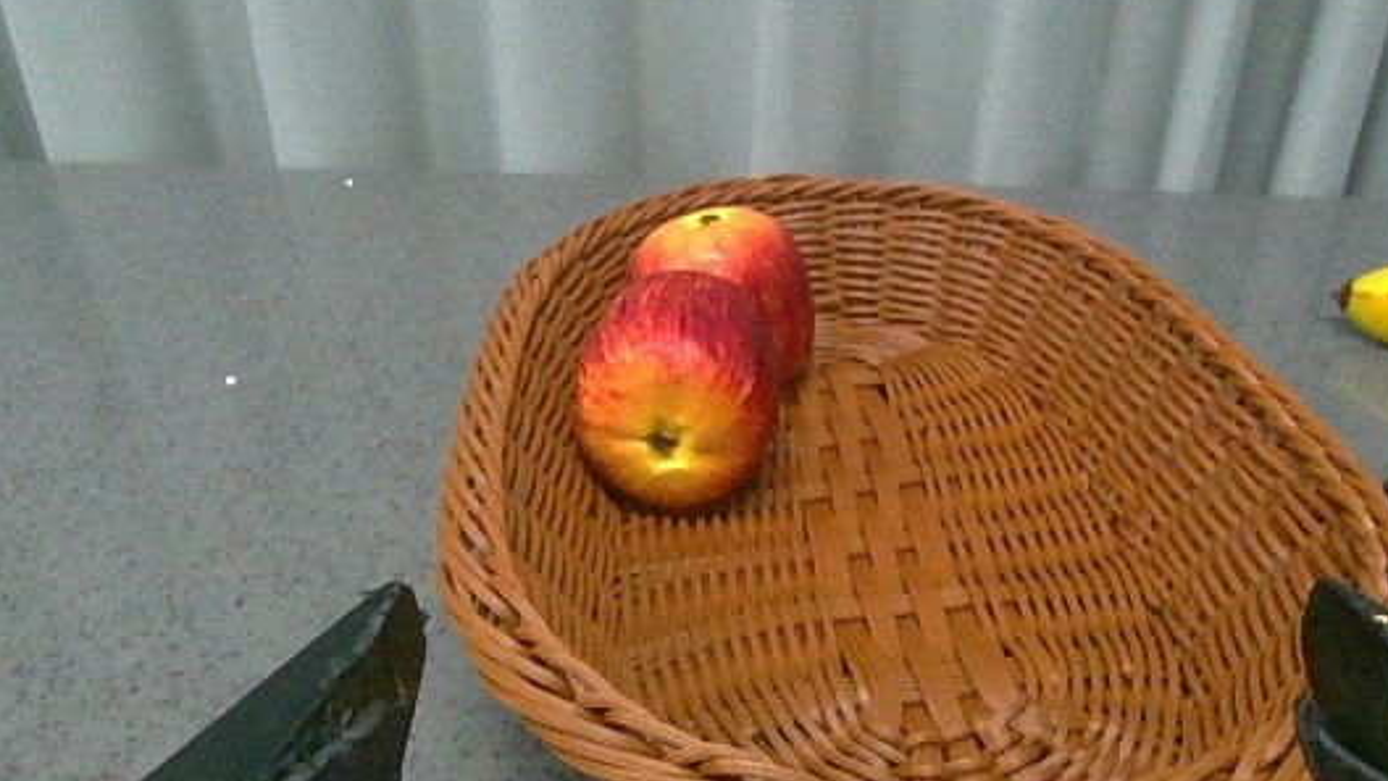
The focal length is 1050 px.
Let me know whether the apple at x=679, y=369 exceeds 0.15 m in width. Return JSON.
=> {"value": false}
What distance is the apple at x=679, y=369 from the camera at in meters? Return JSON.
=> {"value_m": 0.310}
